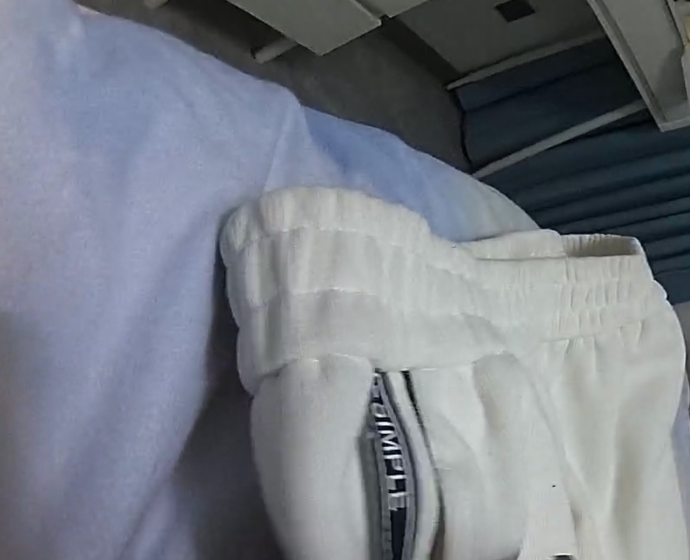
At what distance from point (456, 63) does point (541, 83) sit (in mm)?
289

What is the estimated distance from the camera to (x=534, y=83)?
81.71 inches

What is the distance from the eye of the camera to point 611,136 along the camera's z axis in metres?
1.920

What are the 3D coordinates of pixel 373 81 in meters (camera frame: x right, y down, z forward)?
(0.061, -0.562, 1.795)

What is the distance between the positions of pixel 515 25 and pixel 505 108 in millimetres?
304

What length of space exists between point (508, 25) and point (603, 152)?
1.659 ft

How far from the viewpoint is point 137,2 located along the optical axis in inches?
45.05

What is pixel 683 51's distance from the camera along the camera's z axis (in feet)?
4.394

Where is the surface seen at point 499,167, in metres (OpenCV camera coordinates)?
(0.478, -0.372, 2.063)

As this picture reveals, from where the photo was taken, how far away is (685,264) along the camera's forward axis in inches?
69.71

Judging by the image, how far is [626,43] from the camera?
1326 mm

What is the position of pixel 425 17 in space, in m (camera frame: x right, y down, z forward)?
(0.206, -0.812, 1.898)

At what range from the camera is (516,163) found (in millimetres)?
2060

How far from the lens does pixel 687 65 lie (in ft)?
4.538

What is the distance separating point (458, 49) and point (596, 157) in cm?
57.0

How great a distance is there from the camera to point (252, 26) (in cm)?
141.5
